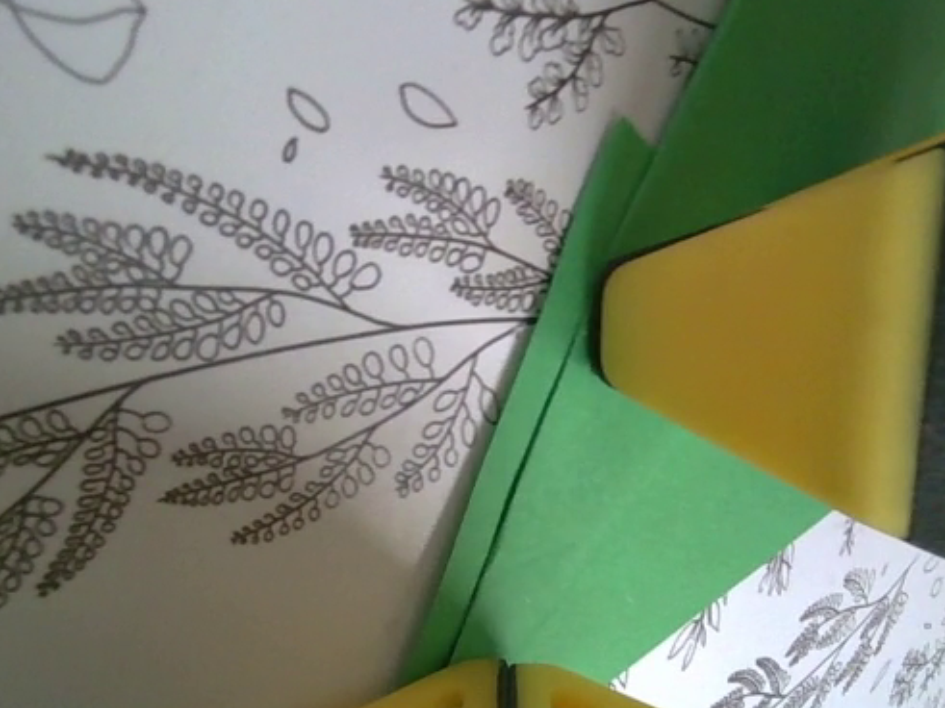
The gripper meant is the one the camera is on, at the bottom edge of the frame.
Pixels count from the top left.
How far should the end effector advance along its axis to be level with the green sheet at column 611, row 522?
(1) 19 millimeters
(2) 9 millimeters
1
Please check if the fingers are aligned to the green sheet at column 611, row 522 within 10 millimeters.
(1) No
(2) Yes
1
